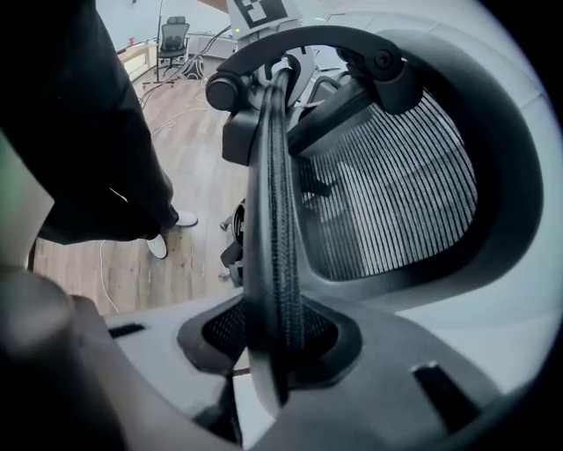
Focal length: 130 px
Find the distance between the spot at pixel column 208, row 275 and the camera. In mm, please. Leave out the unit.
933
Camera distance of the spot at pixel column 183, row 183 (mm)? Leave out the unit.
1006
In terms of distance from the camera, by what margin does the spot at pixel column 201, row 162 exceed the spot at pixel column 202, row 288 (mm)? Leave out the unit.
253
